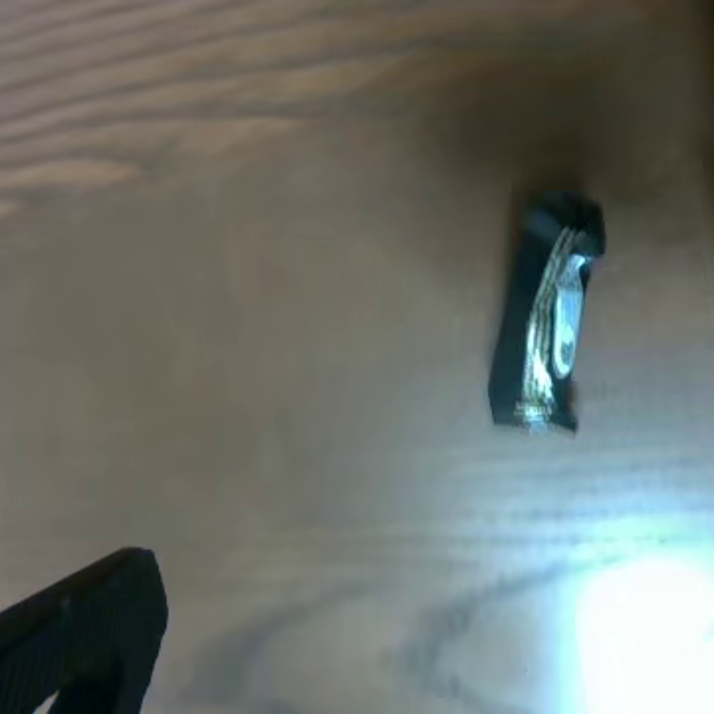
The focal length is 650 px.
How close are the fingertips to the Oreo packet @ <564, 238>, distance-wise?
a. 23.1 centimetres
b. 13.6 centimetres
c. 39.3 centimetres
b
